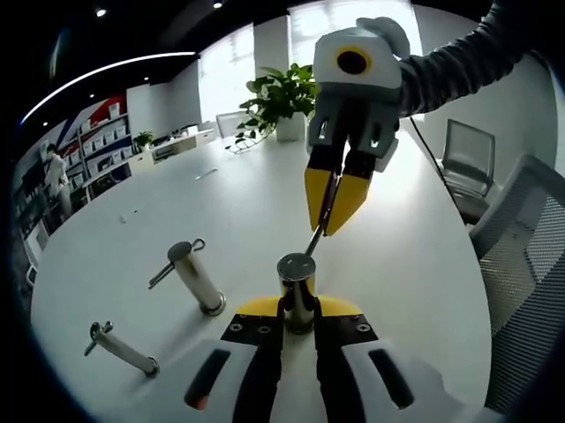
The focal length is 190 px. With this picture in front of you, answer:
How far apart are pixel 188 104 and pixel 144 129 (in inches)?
55.53

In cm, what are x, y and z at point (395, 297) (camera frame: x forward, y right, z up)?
(13.3, 8.8, -7.1)

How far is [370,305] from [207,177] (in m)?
0.446

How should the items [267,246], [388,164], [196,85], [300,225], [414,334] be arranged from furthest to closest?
[196,85] → [388,164] → [300,225] → [267,246] → [414,334]

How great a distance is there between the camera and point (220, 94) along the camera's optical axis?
3.007 m

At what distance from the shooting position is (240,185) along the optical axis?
36.1 centimetres

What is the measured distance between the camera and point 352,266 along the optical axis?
171 mm

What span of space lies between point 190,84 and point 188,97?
360mm

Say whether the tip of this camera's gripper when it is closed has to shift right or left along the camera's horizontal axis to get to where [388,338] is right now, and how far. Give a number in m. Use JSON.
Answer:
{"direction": "right", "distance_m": 0.066}

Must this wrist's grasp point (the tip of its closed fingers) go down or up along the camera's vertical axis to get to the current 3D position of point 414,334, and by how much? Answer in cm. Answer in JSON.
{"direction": "down", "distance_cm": 3.4}

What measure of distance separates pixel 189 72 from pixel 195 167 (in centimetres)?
478.1

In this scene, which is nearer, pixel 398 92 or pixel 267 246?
pixel 398 92

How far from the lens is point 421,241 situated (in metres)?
0.189

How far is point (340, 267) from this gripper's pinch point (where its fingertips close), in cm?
7.0

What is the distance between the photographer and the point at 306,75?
60.8 centimetres

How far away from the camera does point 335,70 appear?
114 millimetres

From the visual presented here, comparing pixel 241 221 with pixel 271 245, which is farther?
pixel 241 221

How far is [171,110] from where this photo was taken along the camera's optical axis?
3.897 m

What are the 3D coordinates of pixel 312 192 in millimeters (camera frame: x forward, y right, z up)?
(140, 14, 17)

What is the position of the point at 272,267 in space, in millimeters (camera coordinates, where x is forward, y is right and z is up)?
(177, -22, -51)

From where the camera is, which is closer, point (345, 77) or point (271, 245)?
point (345, 77)

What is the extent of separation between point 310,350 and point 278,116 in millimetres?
731

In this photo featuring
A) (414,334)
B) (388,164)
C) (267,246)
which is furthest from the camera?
(388,164)

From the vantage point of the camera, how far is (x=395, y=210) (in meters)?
0.253

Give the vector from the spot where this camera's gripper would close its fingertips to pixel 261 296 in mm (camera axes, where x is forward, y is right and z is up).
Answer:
(33, -32, -11)

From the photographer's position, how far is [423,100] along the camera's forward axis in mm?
151

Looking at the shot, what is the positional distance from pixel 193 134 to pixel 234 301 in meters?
3.594
